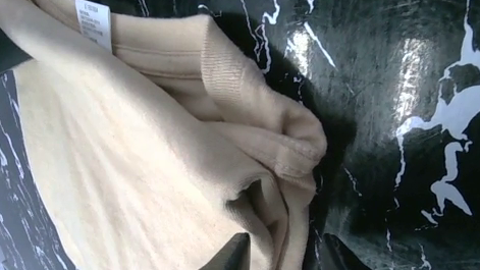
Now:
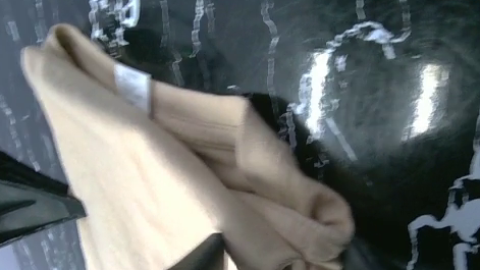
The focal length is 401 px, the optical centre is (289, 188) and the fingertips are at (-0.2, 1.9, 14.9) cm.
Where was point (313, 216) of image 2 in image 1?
[283, 132]
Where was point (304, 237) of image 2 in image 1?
[274, 153]
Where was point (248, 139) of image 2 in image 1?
[210, 57]
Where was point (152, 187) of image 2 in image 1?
[118, 128]
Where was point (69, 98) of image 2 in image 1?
[30, 37]
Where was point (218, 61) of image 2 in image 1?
out of view
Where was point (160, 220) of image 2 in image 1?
[129, 164]
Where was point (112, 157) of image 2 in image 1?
[77, 99]
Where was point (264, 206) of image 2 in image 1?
[232, 129]
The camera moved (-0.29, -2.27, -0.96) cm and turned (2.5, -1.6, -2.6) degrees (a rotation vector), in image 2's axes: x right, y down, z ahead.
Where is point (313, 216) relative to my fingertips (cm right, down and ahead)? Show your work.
Match in image 1: (283, 132)
Lens distortion: small
Without the rotation = (283, 132) rotated by (-2.5, 1.6, 2.6) degrees = (296, 150)
Shift in y = 150 - 216 = -66 px
Pixels from centre = 150 - 188 = -38 px
Depth = (focal length * move down - pixels from centre * move ahead) / shift = (401 * (-2.27) - (-38) * (-0.96)) / (-66) = (-910.27 - 36.48) / (-66) = -946.75 / (-66) = 14.3 cm
Right of the camera = (x - centre x) * depth / focal length = (313 - 289) * 14.3 / 401 = 0.9 cm
Down from the camera = (y - centre y) * depth / focal length = (216 - 188) * 14.3 / 401 = 1.0 cm
From the fingertips = (right, down, depth) - fingertips = (0.9, 1.0, 14.3) - (-0.2, 1.9, 14.9) = (1.1, -0.9, -0.6) cm
Between the fingers? maybe
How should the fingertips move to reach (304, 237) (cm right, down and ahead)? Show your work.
Match in image 1: (274, 153)
Lens distortion: small
Without the rotation = (274, 153) rotated by (-2.5, 1.6, 2.6) degrees = (286, 170)
Shift in y = 170 - 237 = -67 px
Pixels from centre = 170 - 188 = -18 px
Depth = (focal length * move down - pixels from centre * move ahead) / shift = (401 * (-2.27) - (-18) * (-0.96)) / (-67) = (-910.27 - 17.28) / (-67) = -927.55 / (-67) = 13.8 cm
Right of the camera = (x - centre x) * depth / focal length = (304 - 289) * 13.8 / 401 = 0.5 cm
Down from the camera = (y - centre y) * depth / focal length = (237 - 188) * 13.8 / 401 = 1.7 cm
From the fingertips = (right, down, depth) - fingertips = (0.5, 1.7, 13.8) - (-0.2, 1.9, 14.9) = (0.7, -0.2, -1.1) cm
Between the fingers? maybe
